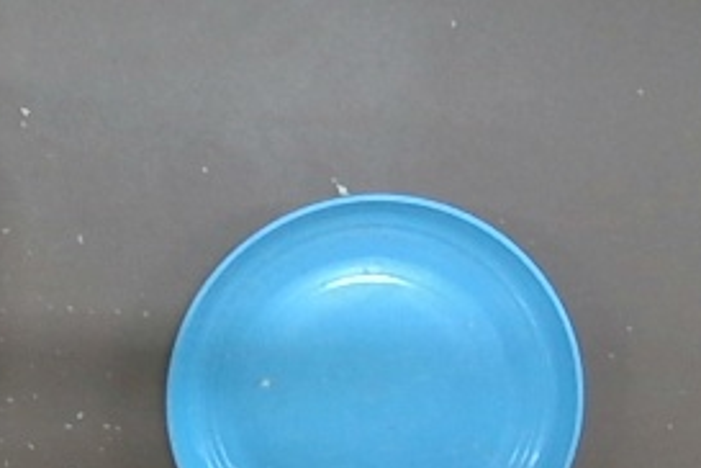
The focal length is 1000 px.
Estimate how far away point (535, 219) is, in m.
0.486
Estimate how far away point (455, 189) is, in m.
0.483
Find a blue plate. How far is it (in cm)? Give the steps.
Pixel: (376, 379)
Endpoints: (168, 398), (581, 398)
Size in the image = 581 − 168 = 413 px
True size ≈ 19.8 cm
Depth = focal length × true size / size in the image = 1000 × 19.8 / 413 = 47.9 cm
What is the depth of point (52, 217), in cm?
48.2
